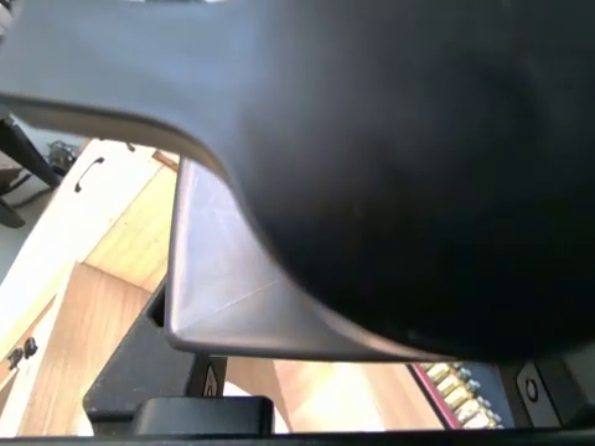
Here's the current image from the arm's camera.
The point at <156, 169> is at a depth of 73 centimetres.
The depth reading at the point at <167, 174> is 73 centimetres.
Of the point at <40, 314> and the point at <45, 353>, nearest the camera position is the point at <45, 353>.
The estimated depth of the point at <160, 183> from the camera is 74 centimetres.
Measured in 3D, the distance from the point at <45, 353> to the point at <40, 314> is 26 centimetres.
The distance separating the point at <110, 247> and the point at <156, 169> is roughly 18 centimetres.
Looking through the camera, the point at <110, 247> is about 78 centimetres away.
